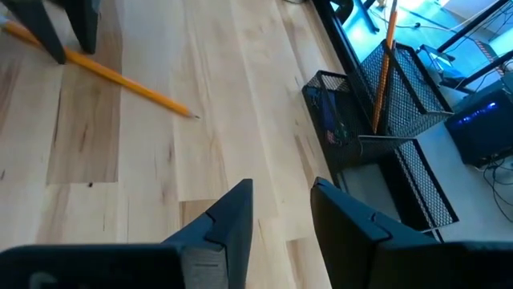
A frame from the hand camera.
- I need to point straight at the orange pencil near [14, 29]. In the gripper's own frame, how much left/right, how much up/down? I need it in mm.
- Left: 217 millimetres / up: 70 millimetres
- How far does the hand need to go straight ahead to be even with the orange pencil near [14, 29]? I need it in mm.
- 140 millimetres
